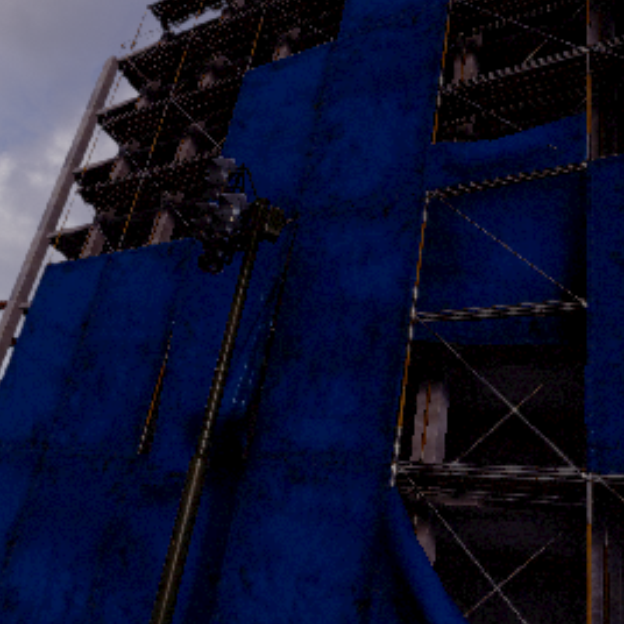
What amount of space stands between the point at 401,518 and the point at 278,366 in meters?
5.71

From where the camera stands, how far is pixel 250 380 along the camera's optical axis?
21277 millimetres

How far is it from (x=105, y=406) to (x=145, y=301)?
3.97 metres

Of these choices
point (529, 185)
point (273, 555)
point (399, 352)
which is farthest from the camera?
point (529, 185)

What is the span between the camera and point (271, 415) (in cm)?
2049

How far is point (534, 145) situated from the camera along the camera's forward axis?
21.1 metres

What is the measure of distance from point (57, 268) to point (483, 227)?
1667 centimetres

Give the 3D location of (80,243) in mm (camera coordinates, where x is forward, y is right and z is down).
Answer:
(34393, -11182, -3321)

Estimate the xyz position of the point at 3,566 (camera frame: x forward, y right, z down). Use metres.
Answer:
(22.08, -9.65, 8.02)

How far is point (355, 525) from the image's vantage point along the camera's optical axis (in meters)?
17.9

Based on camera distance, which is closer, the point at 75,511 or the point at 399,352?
the point at 399,352

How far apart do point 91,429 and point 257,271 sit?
24.3 ft

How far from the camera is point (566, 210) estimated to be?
2024 cm

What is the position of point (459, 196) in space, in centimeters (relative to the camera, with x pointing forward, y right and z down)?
(2197, 389, -323)

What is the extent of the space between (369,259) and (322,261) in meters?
1.48

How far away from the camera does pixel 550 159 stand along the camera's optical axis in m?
20.6

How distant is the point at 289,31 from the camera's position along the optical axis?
3263cm

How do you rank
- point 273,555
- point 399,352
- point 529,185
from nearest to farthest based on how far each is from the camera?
point 273,555 < point 399,352 < point 529,185

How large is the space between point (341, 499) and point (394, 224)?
796 cm

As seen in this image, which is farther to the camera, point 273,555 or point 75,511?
point 75,511

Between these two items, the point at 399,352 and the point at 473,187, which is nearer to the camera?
the point at 399,352

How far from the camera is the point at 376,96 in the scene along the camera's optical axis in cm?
2508

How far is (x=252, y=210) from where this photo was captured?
14421 millimetres
